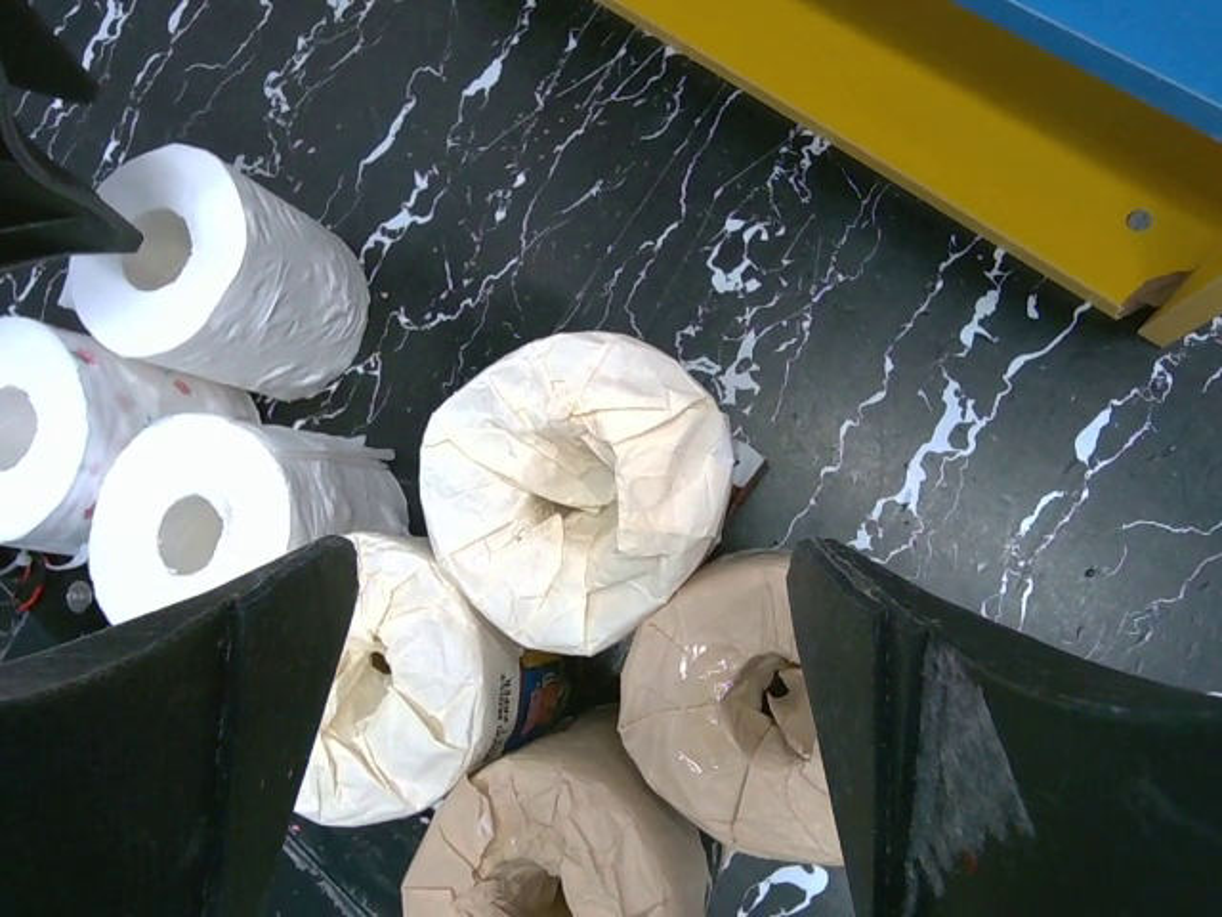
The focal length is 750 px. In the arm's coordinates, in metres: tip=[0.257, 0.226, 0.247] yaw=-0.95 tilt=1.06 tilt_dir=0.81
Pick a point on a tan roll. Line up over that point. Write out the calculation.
Tan roll: at (739, 768)
Going straight down, the gripper lands at: (677, 561)
Offset right in the image ≈ 0.019 m
Offset up in the image ≈ -0.069 m
Image right, in the arm's axes = (cos(yaw), sin(yaw)) = (cos(-0.95), sin(-0.95)) = (0.582, -0.813)
Image up, in the arm's axes = (-sin(yaw), cos(yaw)) = (0.813, 0.582)
Move = offset right × image right + offset up × image up = 0.019 × (0.582, -0.813) + (-0.069) × (0.813, 0.582) = (-0.045, -0.056) m
Goal = tip + move = (0.257, 0.226) + (-0.045, -0.056) = (0.212, 0.170) m
Distance to move = √((-0.045)² + (-0.056)²) = 0.072 m
Lined up already (within 0.02 m)? 0.072 ≥ 0.02, so no
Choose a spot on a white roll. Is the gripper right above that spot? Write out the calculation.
White roll: at (210, 497)
Going straight down, the gripper lands at: (677, 561)
Offset right in the image ≈ -0.211 m
Offset up in the image ≈ 0.028 m
Image right, in the arm's axes = (cos(yaw), sin(yaw)) = (cos(-0.95), sin(-0.95)) = (0.582, -0.813)
Image up, in the arm's axes = (-sin(yaw), cos(yaw)) = (0.813, 0.582)
Move = offset right × image right + offset up × image up = -0.211 × (0.582, -0.813) + 0.028 × (0.813, 0.582) = (-0.100, 0.188) m
Goal = tip + move = (0.257, 0.226) + (-0.100, 0.188) = (0.157, 0.414) m
Distance to move = √((-0.100)² + 0.188²) = 0.213 m
Lined up (within 0.02 m)? 0.213 ≥ 0.02, so no
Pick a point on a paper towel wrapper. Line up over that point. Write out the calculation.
Paper towel wrapper: at (239, 295)
Going straight down, the gripper lands at: (677, 561)
Offset right in the image ≈ -0.209 m
Offset up in the image ≈ 0.124 m
Image right, in the arm's axes = (cos(yaw), sin(yaw)) = (cos(-0.95), sin(-0.95)) = (0.582, -0.813)
Image up, in the arm's axes = (-sin(yaw), cos(yaw)) = (0.813, 0.582)
Move = offset right × image right + offset up × image up = -0.209 × (0.582, -0.813) + 0.124 × (0.813, 0.582) = (-0.021, 0.242) m
Goal = tip + move = (0.257, 0.226) + (-0.021, 0.242) = (0.236, 0.468) m
Distance to move = √((-0.021)² + 0.242²) = 0.243 m
Lined up already (within 0.02 m)? 0.243 ≥ 0.02, so no
